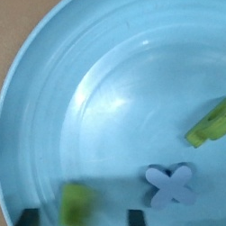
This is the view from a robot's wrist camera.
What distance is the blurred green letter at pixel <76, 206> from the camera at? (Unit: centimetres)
Around 19.4 centimetres.
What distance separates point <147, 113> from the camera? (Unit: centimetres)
Roughly 19.3 centimetres.
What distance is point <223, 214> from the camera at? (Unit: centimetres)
The camera is 19.3 centimetres from point <223, 214>.
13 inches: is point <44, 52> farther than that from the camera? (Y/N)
N
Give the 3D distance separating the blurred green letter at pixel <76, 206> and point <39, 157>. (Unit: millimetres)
They're about 34 millimetres apart.
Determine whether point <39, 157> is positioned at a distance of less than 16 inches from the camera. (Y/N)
Y
